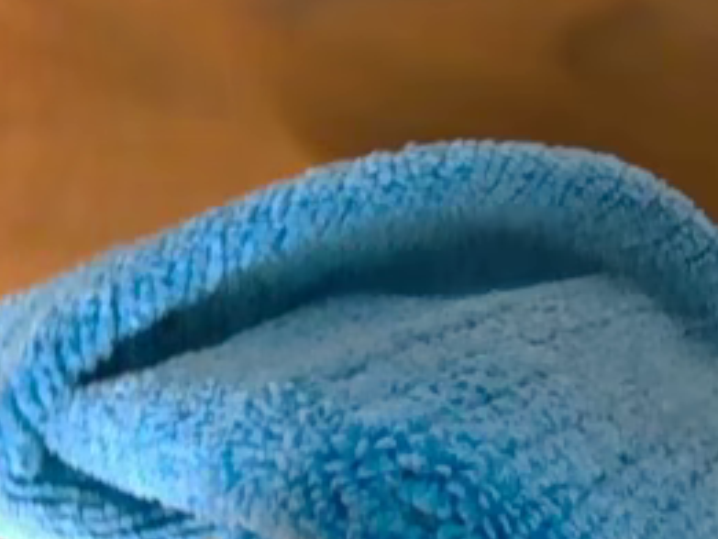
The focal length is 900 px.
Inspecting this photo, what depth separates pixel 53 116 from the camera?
390mm

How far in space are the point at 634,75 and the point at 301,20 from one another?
15.0 cm

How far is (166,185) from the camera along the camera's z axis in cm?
38.7

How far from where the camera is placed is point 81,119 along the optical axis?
390mm

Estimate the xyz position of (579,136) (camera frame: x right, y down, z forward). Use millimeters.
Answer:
(99, -60, 396)

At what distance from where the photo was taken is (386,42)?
15.72 inches

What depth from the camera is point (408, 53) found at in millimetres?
399

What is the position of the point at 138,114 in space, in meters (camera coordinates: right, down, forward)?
(-0.089, -0.063, 0.391)

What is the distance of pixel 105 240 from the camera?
383mm

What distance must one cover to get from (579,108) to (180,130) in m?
0.17

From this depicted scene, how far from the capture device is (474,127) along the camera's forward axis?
39.5 cm

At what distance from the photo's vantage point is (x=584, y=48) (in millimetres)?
403

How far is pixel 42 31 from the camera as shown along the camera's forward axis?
1.295ft

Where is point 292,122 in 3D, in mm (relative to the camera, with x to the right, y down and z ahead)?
(-26, -62, 393)
